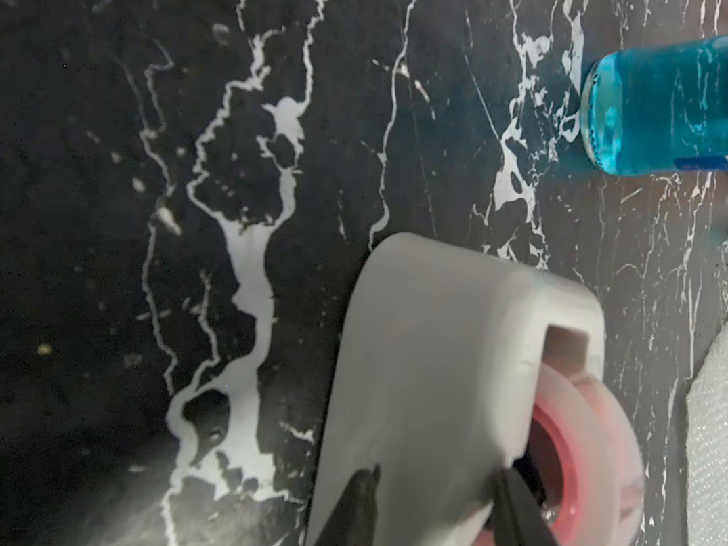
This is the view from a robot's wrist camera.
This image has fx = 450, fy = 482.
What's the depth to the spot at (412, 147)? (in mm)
131

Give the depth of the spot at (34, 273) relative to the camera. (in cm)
8.6

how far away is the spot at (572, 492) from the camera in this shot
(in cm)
8.8

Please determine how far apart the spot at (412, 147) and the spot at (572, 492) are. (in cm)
9.1

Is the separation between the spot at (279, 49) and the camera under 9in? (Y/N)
Y

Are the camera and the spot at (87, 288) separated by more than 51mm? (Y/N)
Y

